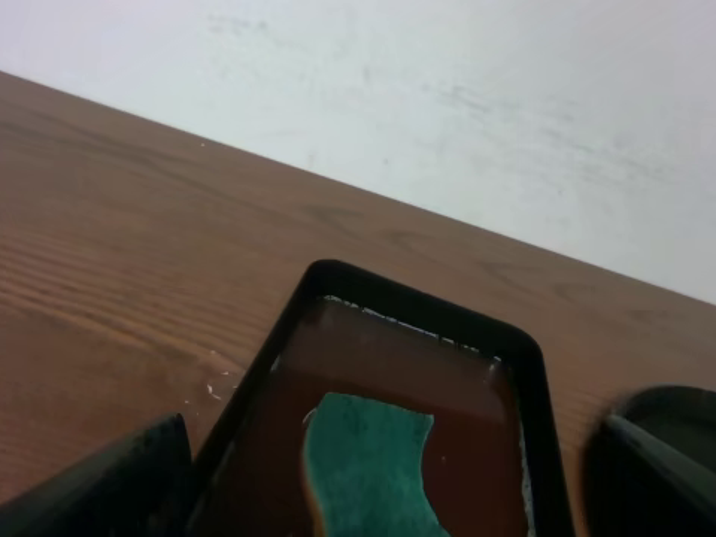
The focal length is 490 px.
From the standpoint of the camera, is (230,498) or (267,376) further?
(267,376)

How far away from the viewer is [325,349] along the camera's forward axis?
0.339 m

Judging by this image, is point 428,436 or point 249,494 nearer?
point 249,494

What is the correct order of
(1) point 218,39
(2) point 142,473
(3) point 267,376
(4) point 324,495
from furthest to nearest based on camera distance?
(1) point 218,39 > (3) point 267,376 > (4) point 324,495 > (2) point 142,473

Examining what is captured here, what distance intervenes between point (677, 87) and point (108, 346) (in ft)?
1.984

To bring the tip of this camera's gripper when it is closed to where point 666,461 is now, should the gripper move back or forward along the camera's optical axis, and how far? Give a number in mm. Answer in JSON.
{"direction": "back", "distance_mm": 25}

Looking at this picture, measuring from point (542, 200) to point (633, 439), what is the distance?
559 mm

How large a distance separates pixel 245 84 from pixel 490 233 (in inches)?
13.43

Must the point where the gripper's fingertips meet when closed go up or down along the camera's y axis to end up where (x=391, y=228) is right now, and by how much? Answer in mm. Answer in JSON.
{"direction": "up", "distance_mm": 78}

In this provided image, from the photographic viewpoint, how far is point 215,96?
1.817 ft

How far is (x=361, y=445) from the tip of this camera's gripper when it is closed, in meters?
0.170

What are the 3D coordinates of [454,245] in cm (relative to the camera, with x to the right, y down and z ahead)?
(11.2, -2.7, 55.2)

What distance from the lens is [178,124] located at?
57.5 cm

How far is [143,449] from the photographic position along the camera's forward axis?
0.082m

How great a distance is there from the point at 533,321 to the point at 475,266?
9.2 cm

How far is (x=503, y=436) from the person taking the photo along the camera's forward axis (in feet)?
1.050

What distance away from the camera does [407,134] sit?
1.841ft

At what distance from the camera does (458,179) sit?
23.06 inches

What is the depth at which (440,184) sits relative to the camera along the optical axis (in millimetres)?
590

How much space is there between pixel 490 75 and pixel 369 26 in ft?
0.459

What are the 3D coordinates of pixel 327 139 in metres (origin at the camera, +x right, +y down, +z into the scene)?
(-0.034, -0.151, 0.570)

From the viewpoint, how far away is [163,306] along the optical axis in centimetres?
34.2

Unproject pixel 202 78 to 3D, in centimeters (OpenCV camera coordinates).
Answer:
(-17.0, -20.9, 54.4)

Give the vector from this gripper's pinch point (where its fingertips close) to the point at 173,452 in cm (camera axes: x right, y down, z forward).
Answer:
(-4.0, 0.1, -0.2)

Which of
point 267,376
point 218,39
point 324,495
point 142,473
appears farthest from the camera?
point 218,39

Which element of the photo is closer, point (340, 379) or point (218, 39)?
point (340, 379)

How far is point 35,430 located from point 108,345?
64mm
